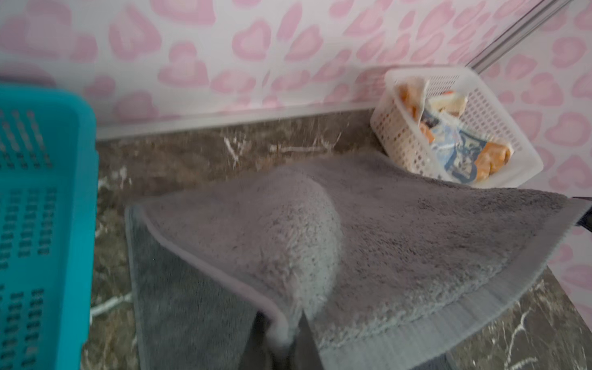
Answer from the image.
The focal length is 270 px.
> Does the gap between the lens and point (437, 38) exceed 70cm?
no
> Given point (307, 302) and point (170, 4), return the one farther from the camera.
point (170, 4)
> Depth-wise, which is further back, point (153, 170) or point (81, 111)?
point (153, 170)
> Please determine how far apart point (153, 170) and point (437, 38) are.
about 57.0cm
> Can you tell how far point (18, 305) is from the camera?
about 24.6cm
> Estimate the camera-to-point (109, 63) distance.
about 28.4cm
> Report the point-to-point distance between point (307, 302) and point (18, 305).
about 30.5cm
